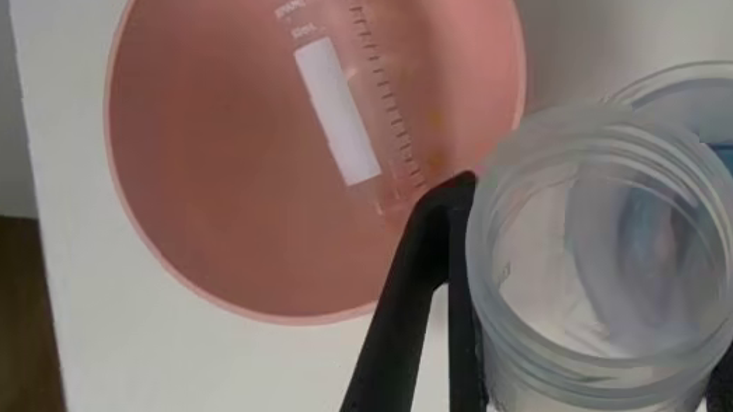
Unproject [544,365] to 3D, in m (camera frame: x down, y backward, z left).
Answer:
(0.017, -0.097, -0.020)

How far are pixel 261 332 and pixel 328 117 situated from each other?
11.1cm

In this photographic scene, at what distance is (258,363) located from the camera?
0.388 m

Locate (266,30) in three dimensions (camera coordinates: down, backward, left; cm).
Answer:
(-6.7, -35.6, 3.6)

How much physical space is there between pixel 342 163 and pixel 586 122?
219 mm

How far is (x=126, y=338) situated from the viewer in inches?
16.38

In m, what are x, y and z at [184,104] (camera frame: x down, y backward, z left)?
(-0.037, -0.350, 0.065)

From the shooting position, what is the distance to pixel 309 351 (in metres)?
0.378

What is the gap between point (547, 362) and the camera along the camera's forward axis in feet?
0.315

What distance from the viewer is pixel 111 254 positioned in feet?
1.386

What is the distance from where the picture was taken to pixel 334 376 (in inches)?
14.62

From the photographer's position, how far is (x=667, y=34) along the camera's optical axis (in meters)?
0.323

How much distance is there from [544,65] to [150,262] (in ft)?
0.631

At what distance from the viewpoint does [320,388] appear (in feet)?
1.226

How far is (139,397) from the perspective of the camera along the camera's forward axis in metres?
0.411

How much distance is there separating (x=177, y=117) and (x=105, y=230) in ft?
0.325
